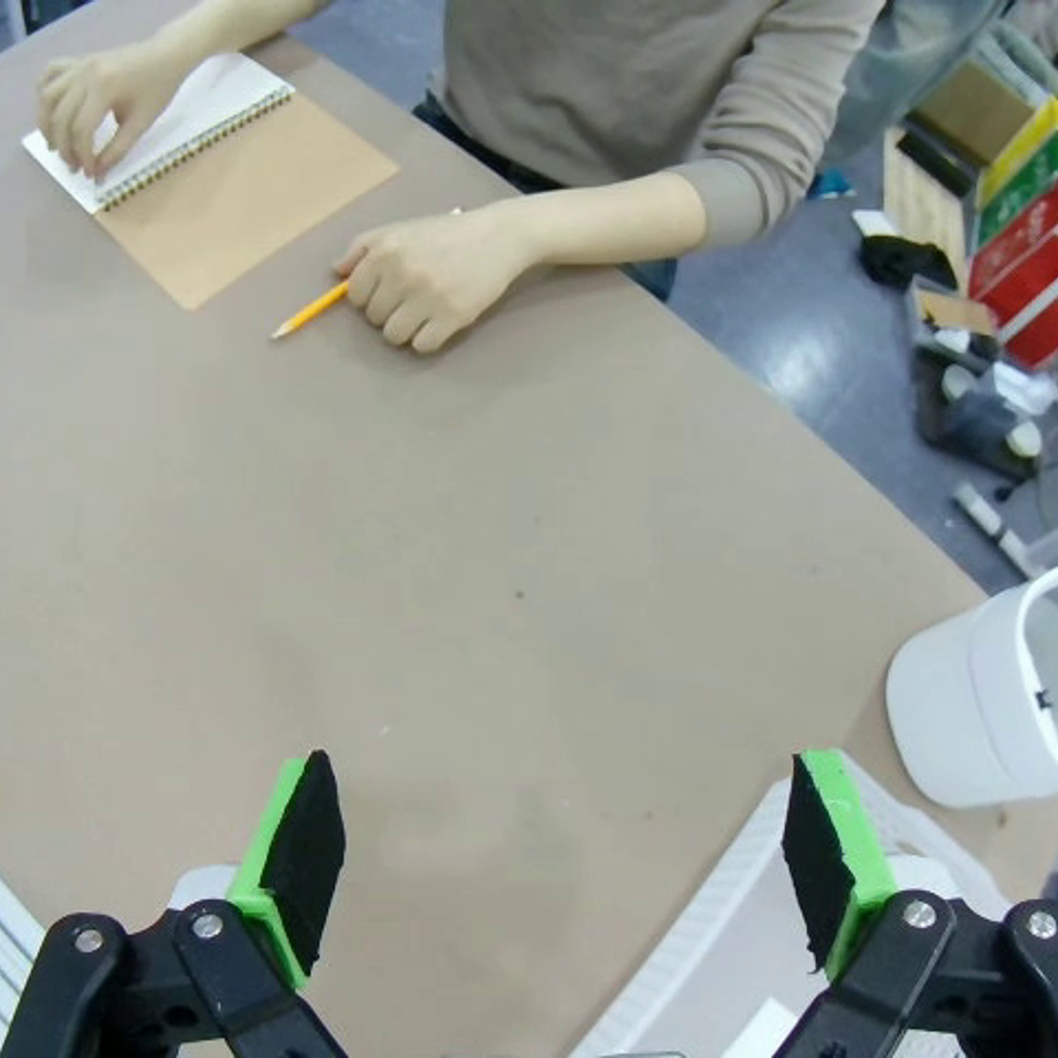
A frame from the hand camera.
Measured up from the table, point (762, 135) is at 9.2 centimetres.
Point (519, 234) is 6.3 centimetres above the table.
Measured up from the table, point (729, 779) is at 0.0 centimetres.
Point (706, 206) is 6.1 centimetres above the table.
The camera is 45.7 centimetres above the table.
